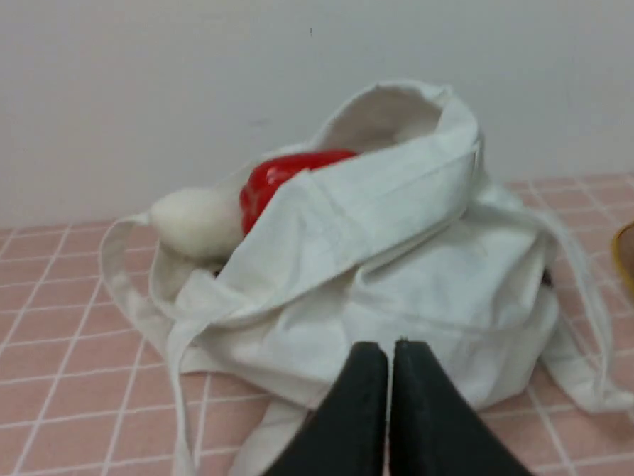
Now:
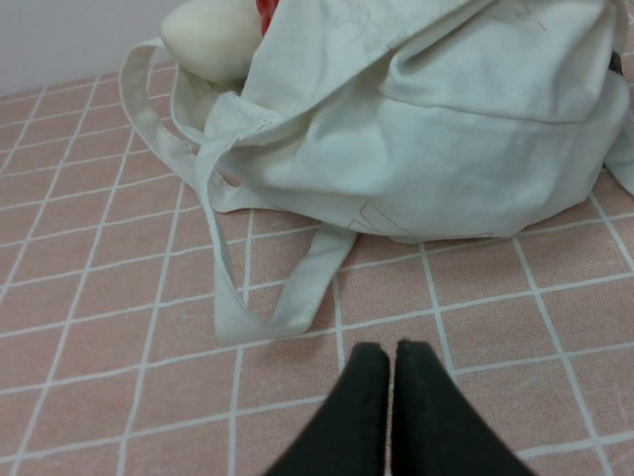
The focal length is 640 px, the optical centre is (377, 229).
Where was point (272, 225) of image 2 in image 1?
[228, 390]
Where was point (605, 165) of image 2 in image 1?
[539, 360]
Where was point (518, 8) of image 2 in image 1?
[465, 230]
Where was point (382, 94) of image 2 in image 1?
[346, 295]
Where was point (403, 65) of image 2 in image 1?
[366, 276]
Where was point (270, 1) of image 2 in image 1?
[253, 203]
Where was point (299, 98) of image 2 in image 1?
[273, 291]
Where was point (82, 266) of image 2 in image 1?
[34, 417]
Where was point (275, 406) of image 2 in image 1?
out of view
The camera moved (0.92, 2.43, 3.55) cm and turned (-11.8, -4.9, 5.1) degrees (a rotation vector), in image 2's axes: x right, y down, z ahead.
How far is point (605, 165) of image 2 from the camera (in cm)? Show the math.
In image 1: (539, 360)
Lens distortion: small
Without the rotation = (539, 360) rotated by (11.8, 4.9, -5.1) degrees = (601, 211)
Parallax in y = 211 − 165 = 46 px
Pixels from centre = 211 − 229 = -18 px
Depth = (focal length × move down − pixels from centre × move ahead) ÷ parallax = (640 × 2.43 − (-18) × 3.55) ÷ 46 = (1555.2 − (-63.9)) ÷ 46 = 1619.1 ÷ 46 = 35.2 cm
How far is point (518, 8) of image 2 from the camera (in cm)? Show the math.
In image 1: (465, 230)
Lens distortion: small
Without the rotation = (465, 230) rotated by (11.8, 4.9, -5.1) degrees = (518, 85)
Parallax in y = 85 − 8 = 77 px
Pixels from centre = 85 − 229 = -144 px
Depth = (focal length × move down − pixels from centre × move ahead) ÷ parallax = (640 × 2.43 − (-144) × 3.55) ÷ 77 = (1555.2 − (-511.2)) ÷ 77 = 2066.4 ÷ 77 = 26.8 cm
